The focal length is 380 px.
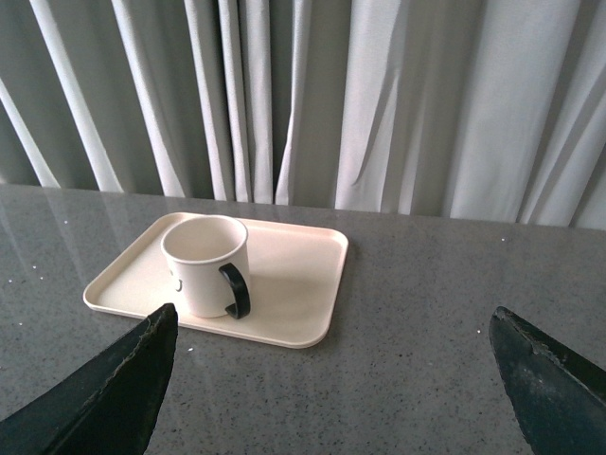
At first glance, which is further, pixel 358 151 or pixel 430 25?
pixel 358 151

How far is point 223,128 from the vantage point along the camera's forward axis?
0.61 m

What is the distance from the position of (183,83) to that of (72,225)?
295mm

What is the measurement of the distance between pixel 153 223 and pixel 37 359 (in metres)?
0.28

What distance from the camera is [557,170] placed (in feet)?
1.71

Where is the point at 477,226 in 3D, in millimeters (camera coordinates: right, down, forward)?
(276, -10, 594)

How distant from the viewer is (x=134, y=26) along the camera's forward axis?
52.4cm

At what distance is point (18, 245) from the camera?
1.864 feet

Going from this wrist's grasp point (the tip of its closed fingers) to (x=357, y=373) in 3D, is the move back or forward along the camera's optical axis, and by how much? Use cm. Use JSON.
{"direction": "forward", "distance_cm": 26.6}

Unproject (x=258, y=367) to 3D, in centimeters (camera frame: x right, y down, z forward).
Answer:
(-4.5, 13.4, 37.4)

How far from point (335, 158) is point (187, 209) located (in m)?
0.27

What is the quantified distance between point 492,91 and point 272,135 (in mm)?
318

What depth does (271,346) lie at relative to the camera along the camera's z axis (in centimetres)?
39.6

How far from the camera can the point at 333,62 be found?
20.79 inches

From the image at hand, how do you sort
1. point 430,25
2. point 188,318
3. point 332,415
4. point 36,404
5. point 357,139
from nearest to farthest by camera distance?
point 36,404 < point 332,415 < point 188,318 < point 430,25 < point 357,139

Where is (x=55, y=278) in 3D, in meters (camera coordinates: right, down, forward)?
(-0.332, 0.062, 0.500)

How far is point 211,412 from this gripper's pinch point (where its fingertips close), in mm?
285

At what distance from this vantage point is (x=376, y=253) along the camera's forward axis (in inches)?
21.08

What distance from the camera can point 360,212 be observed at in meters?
0.64

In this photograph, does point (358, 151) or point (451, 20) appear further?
point (358, 151)

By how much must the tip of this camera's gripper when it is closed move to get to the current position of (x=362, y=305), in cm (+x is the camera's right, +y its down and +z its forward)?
(6.1, 6.4, 34.5)

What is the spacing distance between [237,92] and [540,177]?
0.46 m

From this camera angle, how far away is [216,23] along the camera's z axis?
52.1 cm

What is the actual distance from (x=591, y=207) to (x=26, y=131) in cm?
93.7

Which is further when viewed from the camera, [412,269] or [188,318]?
[412,269]

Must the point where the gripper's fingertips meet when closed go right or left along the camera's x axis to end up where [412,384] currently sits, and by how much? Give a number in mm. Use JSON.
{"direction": "right", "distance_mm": 95}

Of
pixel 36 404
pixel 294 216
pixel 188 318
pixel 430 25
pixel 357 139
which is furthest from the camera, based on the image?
pixel 294 216
